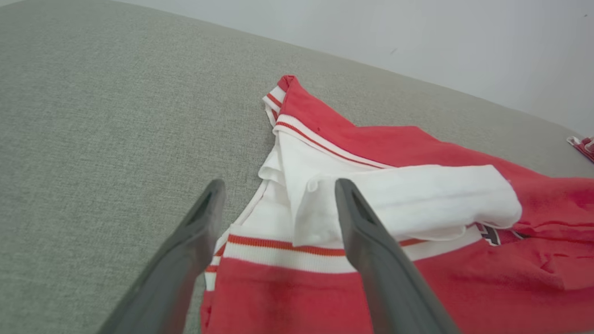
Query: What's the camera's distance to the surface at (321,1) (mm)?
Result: Around 529 millimetres.
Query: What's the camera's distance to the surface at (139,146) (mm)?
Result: Around 162 millimetres.
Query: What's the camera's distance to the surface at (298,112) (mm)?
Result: Around 214 millimetres.
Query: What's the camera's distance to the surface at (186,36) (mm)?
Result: Around 292 millimetres.
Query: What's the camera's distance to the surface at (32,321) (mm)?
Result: Around 95 millimetres.
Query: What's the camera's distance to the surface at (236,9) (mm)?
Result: Around 521 millimetres.
